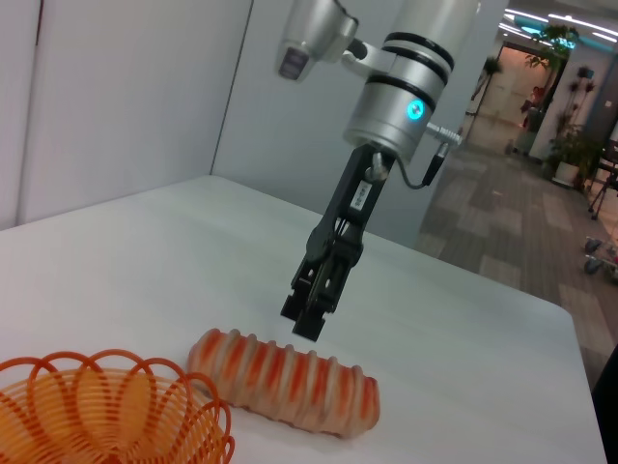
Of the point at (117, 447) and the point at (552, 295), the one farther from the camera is the point at (552, 295).
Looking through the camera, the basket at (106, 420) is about 346 millimeters away.
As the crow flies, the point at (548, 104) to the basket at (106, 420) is 5666 millimeters.
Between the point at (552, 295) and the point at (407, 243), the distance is 2158 millimeters.
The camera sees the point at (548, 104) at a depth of 5348 millimeters.
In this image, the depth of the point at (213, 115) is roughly 877 millimeters.
